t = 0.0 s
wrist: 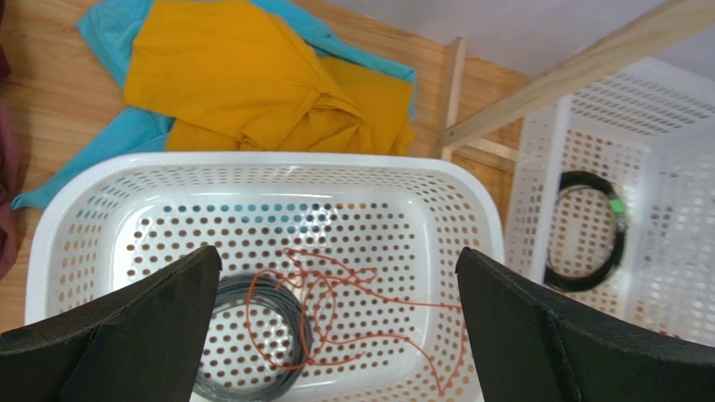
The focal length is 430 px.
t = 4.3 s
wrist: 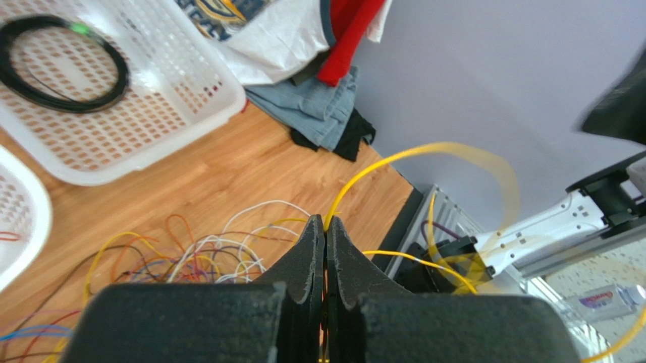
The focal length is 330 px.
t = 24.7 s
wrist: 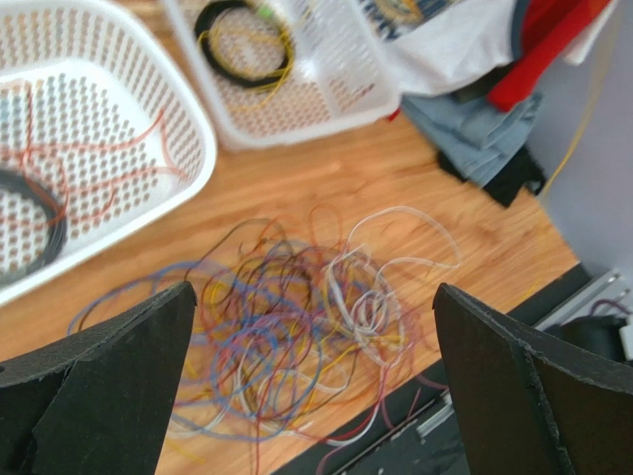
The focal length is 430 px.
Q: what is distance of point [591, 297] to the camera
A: It's 27.5 inches away.
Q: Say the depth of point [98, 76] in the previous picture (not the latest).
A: Roughly 17.6 inches.
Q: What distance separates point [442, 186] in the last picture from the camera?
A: Somewhere near 26.6 inches.
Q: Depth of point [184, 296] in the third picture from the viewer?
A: Somewhere near 5.3 inches.
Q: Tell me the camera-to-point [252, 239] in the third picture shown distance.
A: Maybe 20.1 inches.
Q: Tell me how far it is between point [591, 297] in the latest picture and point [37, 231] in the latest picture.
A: 31.0 inches or so.
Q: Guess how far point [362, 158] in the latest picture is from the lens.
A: 25.1 inches from the camera.
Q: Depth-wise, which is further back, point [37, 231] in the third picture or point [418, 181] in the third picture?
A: That's point [418, 181] in the third picture.
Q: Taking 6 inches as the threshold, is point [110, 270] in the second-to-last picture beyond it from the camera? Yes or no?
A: yes
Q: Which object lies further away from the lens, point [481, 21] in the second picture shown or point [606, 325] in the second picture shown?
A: Point [606, 325] in the second picture shown is further.
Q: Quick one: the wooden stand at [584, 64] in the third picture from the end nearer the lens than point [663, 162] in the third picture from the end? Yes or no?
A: yes
